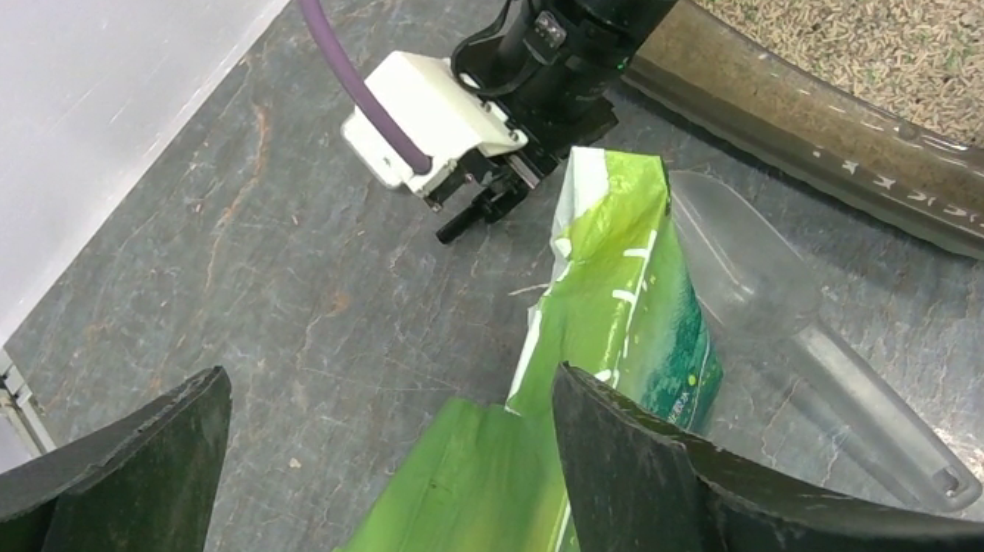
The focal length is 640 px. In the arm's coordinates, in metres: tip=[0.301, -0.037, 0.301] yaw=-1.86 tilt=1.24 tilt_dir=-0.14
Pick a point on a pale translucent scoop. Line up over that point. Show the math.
Pale translucent scoop: pixel (754, 286)
Going straight down, the gripper lands at: (497, 432)
Gap right in the picture ≈ 0.117 m
Gap up in the picture ≈ 0.107 m
Picture right, in the arm's axes = (cos(yaw), sin(yaw)) = (cos(-1.86), sin(-1.86)) = (-0.285, -0.958)
Picture up, in the arm's axes = (-sin(yaw), cos(yaw)) = (0.958, -0.285)
Move = gap right · picture right + gap up · picture up = 0.117 · (-0.285, -0.958) + 0.107 · (0.958, -0.285) = (0.069, -0.143) m
Target = tip + move = (0.301, -0.037) + (0.069, -0.143) = (0.370, -0.180) m
Length of the move = √(0.069² + (-0.143)²) = 0.159 m
Lined up to begin with (within 0.02 m)? 0.159 ≥ 0.02, so no
